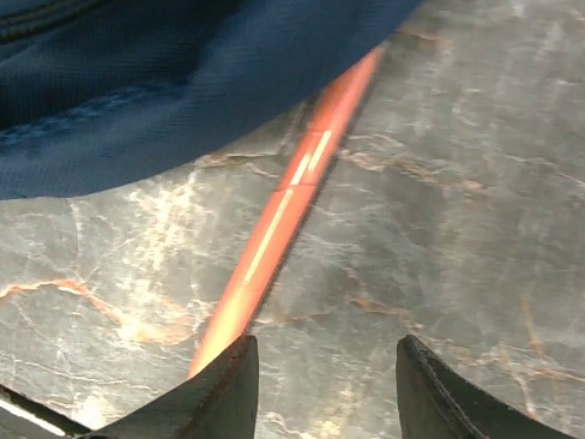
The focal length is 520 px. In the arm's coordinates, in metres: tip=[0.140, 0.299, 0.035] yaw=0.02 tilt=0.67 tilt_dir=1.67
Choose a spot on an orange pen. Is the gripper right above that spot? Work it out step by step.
Orange pen: at (289, 220)
Going straight down, the gripper lands at: (333, 319)
Offset right in the image ≈ -0.013 m
Offset up in the image ≈ 0.033 m
Image right, in the arm's axes = (cos(yaw), sin(yaw)) = (cos(0.02), sin(0.02)) = (1.000, 0.020)
Image up, in the arm's axes = (-sin(yaw), cos(yaw)) = (-0.020, 1.000)
Move = offset right × image right + offset up × image up = -0.013 × (1.000, 0.020) + 0.033 × (-0.020, 1.000) = (-0.014, 0.033) m
Target = tip + move = (0.140, 0.299) + (-0.014, 0.033) = (0.126, 0.332) m
Distance to move = √((-0.014)² + 0.033²) = 0.036 m
Lined up (within 0.02 m)? 0.036 ≥ 0.02, so no
